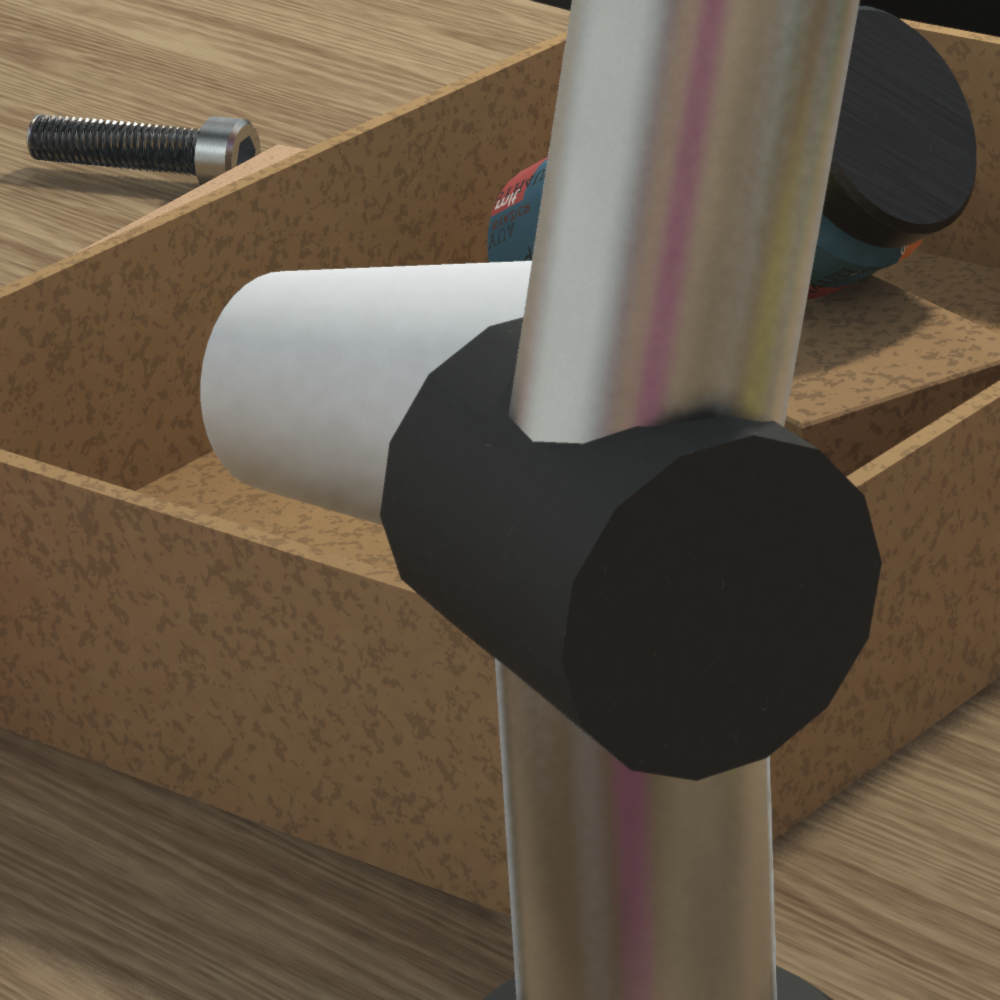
What's the range from the camera to the bolt at (145,144)?
(A) 14.8 cm
(B) 63.6 cm
(C) 30.7 cm
(D) 132.0 cm
D
Please give distance of the spot at (777,754) from the bolt at (145,144).
(A) 83.2 cm
(B) 48.5 cm
(C) 28.3 cm
B
depth of the spot at (953,897)
(A) 42.5 cm
(B) 20.4 cm
(C) 88.7 cm
C
Check if the spot at (74,187) is closer to camera than the spot at (892,383).
(A) Yes
(B) No
B
is the spot at (31,140) behind the spot at (503,260) depth-wise
(A) No
(B) Yes
B
From the camera, how far is the spot at (630,938)?
(A) 171.1 cm
(B) 73.5 cm
(C) 112.2 cm
(D) 260.9 cm
B
What depth does the camera see the spot at (777,754) at?
(A) 49.4 cm
(B) 90.5 cm
B
